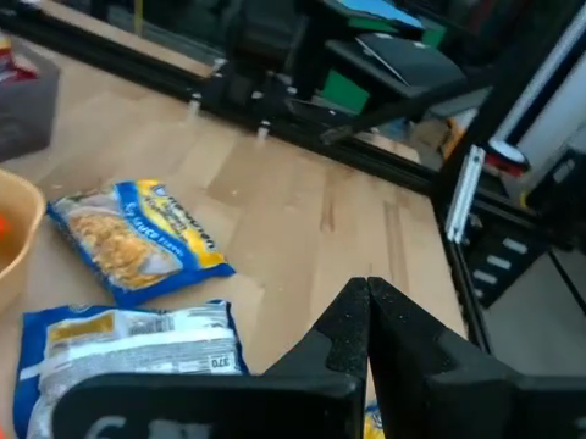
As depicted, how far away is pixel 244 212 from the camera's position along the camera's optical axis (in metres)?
0.469

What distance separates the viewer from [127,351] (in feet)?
0.873

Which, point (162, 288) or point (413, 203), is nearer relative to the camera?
point (162, 288)

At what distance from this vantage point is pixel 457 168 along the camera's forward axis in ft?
2.024

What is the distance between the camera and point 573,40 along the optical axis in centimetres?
232.0

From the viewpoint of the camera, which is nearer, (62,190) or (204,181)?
(62,190)

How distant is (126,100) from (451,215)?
19.72 inches

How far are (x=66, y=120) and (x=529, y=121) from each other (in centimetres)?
293.9

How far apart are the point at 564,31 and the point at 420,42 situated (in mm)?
775

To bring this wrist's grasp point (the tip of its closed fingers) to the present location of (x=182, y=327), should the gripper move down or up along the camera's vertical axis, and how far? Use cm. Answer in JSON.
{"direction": "down", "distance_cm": 5.7}

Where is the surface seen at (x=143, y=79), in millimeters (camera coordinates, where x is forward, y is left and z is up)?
(616, 224, 210)

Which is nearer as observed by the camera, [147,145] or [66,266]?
[66,266]

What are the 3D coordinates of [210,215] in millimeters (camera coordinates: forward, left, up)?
(447, 90, 5)

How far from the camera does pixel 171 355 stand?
0.889ft

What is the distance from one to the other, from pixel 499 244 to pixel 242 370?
56.8cm

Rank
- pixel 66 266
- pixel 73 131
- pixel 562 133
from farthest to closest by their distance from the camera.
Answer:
pixel 562 133
pixel 73 131
pixel 66 266

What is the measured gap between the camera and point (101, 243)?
0.331 metres

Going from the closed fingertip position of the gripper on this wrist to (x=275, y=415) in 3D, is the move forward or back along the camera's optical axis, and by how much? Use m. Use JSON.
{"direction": "back", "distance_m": 0.072}

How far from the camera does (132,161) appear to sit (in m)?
0.474

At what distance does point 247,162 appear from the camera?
0.554 m

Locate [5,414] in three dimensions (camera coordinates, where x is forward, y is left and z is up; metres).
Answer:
(0.250, 0.172, -0.117)

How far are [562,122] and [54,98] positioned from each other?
3.227 m

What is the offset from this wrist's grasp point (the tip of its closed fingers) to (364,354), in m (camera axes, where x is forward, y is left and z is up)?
(-0.044, 0.008, -0.002)

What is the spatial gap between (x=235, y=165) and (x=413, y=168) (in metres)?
0.325

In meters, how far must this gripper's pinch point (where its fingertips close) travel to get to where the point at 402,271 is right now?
0.395

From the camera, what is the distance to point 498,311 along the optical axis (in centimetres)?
187.2

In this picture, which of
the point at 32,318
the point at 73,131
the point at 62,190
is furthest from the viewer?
the point at 73,131
